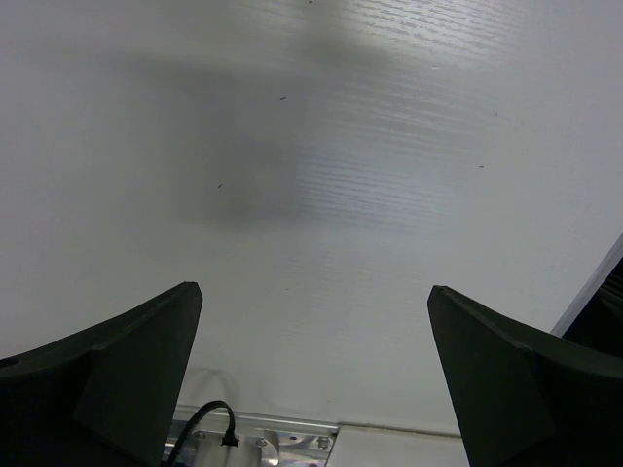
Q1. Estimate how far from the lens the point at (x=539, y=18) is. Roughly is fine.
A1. 19 centimetres

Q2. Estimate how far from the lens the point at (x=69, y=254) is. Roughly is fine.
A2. 27 centimetres

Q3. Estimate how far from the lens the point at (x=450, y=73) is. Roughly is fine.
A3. 20 centimetres

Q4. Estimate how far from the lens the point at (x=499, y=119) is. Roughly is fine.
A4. 21 centimetres

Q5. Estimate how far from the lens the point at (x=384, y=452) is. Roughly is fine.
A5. 39 centimetres

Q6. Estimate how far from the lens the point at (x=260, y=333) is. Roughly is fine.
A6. 31 centimetres

